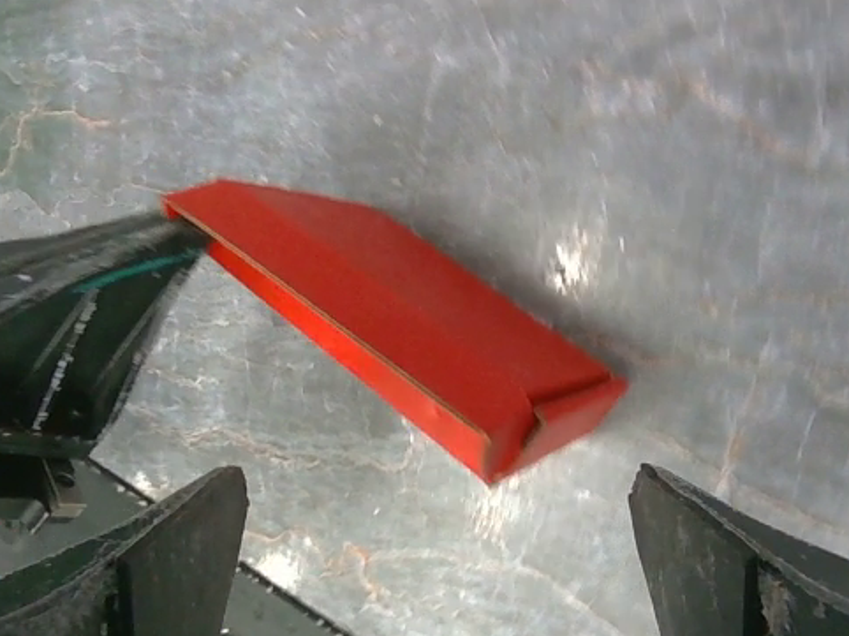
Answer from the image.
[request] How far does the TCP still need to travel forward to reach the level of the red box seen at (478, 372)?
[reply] 3.9 cm.
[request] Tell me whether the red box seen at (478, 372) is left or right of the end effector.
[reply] It's right for the red box seen at (478, 372).
